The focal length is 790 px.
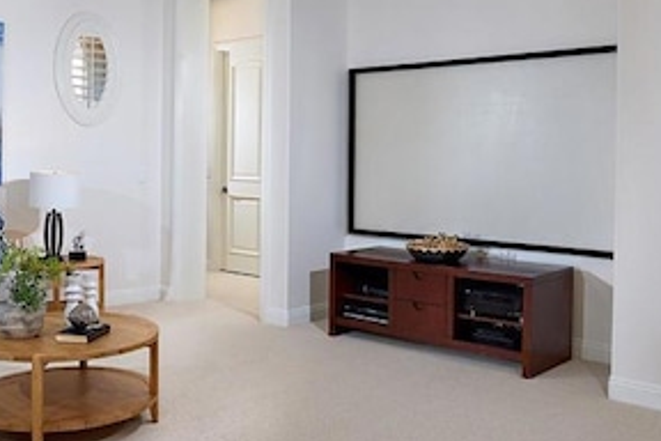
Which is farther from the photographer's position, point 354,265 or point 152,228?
point 152,228

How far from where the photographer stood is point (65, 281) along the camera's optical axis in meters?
5.68

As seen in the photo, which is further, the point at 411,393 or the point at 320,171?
the point at 320,171

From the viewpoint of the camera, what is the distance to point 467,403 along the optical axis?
427cm

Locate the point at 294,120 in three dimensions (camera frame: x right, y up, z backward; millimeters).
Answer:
(-267, 743, -5843)

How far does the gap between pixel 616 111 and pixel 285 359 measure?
2.50m

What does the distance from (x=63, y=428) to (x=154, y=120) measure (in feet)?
12.6

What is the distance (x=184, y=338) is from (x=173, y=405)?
1.45 meters

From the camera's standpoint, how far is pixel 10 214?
5.78 m

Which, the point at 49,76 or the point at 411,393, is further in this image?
the point at 49,76

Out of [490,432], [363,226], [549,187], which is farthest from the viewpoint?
[363,226]

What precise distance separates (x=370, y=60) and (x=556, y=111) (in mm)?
1619

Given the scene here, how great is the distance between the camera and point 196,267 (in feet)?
22.7

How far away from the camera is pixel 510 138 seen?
541 cm

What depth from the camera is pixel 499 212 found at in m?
5.51

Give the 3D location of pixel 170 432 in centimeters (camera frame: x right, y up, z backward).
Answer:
(-73, -96, -365)

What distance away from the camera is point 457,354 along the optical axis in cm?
531

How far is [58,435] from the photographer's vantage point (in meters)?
3.60

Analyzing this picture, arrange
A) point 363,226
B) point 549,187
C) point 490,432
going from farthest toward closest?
point 363,226 → point 549,187 → point 490,432

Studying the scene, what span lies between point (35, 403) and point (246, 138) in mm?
5575

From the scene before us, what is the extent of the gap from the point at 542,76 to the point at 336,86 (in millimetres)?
1673

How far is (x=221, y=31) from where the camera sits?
8495 mm

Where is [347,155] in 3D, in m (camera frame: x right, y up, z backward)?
(0.13, 0.53, -6.33)
